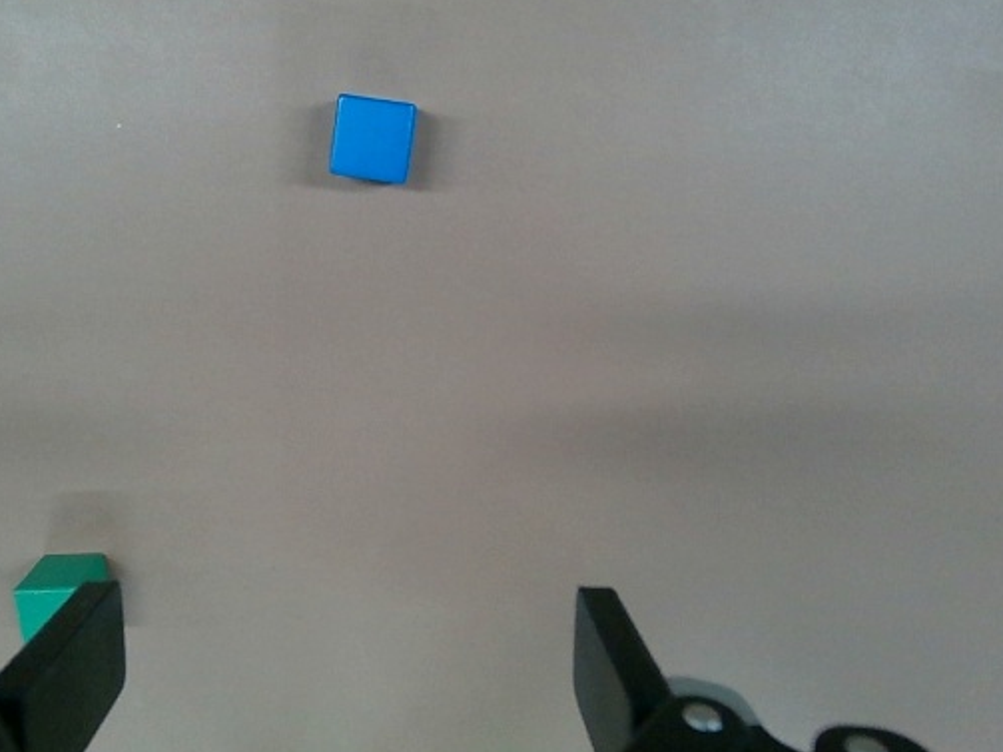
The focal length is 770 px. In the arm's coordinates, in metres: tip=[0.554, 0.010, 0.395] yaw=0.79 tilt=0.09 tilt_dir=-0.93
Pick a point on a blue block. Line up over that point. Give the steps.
Blue block: at (373, 128)
Going straight down, the gripper lands at: (394, 295)
Error right in the picture ~ -0.011 m
Error up in the picture ~ 0.115 m
Picture right, in the arm's axes = (cos(yaw), sin(yaw)) = (cos(0.79), sin(0.79)) = (0.704, 0.710)
Picture up, in the arm's axes = (-sin(yaw), cos(yaw)) = (-0.710, 0.704)
Move = error right * picture right + error up * picture up = -0.011 * (0.704, 0.710) + 0.115 * (-0.710, 0.704) = (-0.089, 0.073) m
Goal = tip + move = (0.554, 0.010) + (-0.089, 0.073) = (0.465, 0.083) m
Distance to move = sqrt((-0.089)**2 + 0.073**2) = 0.115 m
Lined up before the move (within 0.02 m)? 0.115 >= 0.02, so no
